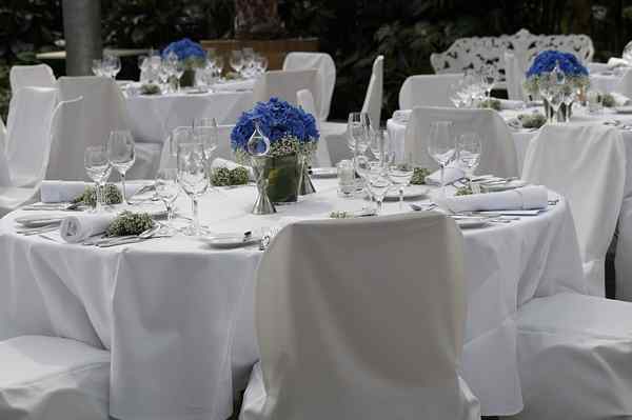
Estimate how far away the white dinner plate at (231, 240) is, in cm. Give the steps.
Opposite edges: (203, 242), (259, 239)
Physical size ≈ 15.6 cm
Size in the image = √((259 - 203)² + (242 - 239)²) = 56 px
Focal length ≈ 1030 px
Distance = focal length · physical size / size in the image = 1030 · 15.6 / 56 = 286.9 cm
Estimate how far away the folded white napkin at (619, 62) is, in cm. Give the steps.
Opposite edges: (607, 62), (631, 62)
Physical size ≈ 19.8 cm
Size in the image = 631 - 607 = 24 px
Distance = focal length · physical size / size in the image = 1030 · 19.8 / 24 = 849.8 cm
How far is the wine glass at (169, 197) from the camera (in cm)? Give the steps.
Opposite edges: (164, 168), (174, 232)
Physical size ≈ 19.5 cm
Size in the image = √((174 - 164)² + (232 - 168)²) = 65 px
Distance = focal length · physical size / size in the image = 1030 · 19.5 / 65 = 309.0 cm
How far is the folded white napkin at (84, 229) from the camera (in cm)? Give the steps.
Opposite edges: (60, 227), (117, 217)
Physical size ≈ 16.3 cm
Size in the image = √((117 - 60)² + (227 - 217)²) = 58 px
Distance = focal length · physical size / size in the image = 1030 · 16.3 / 58 = 289.5 cm
